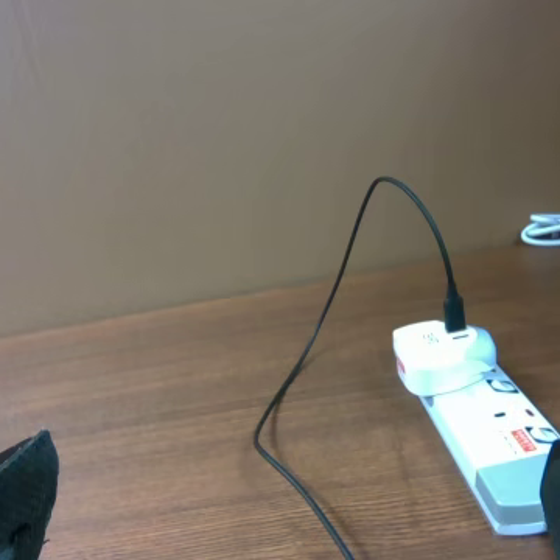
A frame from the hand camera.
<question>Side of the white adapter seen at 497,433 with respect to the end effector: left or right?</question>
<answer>Right.</answer>
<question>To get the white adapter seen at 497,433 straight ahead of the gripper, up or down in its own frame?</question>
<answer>Down.</answer>
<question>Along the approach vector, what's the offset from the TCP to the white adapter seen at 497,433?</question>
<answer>~17.7 cm.</answer>
